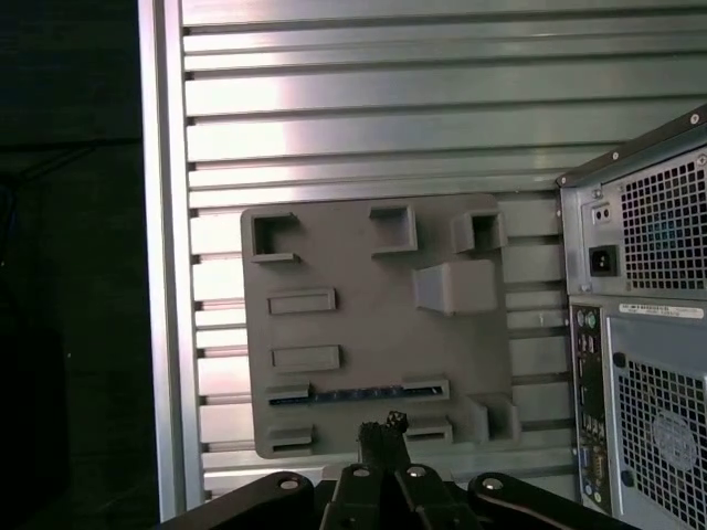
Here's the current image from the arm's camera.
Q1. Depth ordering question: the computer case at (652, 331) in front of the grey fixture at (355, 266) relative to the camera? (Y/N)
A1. Y

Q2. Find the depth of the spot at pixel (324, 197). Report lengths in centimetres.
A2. Roughly 37.5 centimetres from the viewpoint.

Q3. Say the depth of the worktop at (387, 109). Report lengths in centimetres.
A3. It's about 37.9 centimetres away.

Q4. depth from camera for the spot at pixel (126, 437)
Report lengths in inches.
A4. Roughly 45.3 inches from the viewpoint.

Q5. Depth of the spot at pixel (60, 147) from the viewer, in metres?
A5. It's 1.139 metres away.

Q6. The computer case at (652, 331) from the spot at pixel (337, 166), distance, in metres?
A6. Straight line: 0.260 metres.

